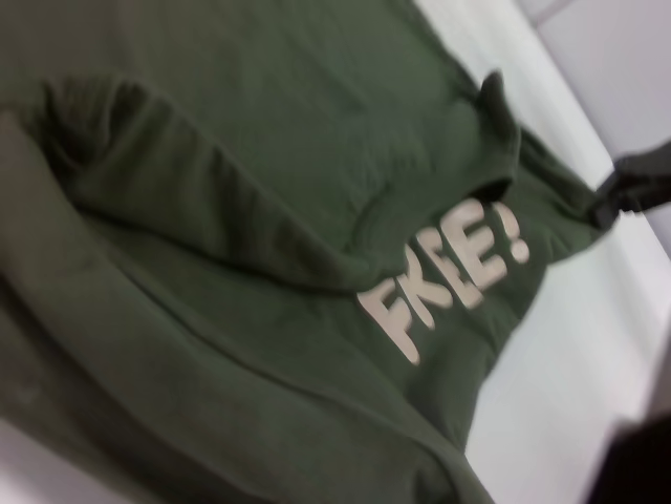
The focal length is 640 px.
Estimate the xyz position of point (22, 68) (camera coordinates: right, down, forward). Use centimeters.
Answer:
(-11.1, -6.8, 23.4)

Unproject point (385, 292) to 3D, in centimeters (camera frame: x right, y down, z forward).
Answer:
(3.0, 1.9, 34.2)

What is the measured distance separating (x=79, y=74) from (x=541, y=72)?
66.5 cm

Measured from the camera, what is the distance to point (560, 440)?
15.90 inches

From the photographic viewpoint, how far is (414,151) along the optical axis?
437 mm

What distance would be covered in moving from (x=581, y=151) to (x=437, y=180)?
39.4 centimetres

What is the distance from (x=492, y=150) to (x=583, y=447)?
24.2 centimetres

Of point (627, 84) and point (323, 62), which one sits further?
point (627, 84)

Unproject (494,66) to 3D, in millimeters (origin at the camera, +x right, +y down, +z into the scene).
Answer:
(170, -195, 662)

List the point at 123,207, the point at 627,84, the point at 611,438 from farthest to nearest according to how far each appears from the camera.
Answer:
the point at 627,84, the point at 611,438, the point at 123,207

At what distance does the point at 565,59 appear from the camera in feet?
2.792

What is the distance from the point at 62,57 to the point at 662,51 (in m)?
0.767

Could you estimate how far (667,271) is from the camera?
799 mm

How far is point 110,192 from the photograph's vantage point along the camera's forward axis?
241 millimetres

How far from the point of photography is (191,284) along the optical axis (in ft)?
0.837

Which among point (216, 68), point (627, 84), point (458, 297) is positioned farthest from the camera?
point (627, 84)

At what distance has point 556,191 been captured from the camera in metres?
0.611

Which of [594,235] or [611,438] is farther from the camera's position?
[594,235]

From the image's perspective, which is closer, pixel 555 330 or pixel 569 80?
pixel 555 330

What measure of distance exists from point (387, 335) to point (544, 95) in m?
0.535

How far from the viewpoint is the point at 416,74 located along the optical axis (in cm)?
49.9

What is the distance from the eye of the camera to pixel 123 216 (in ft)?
0.803

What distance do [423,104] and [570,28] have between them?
467mm
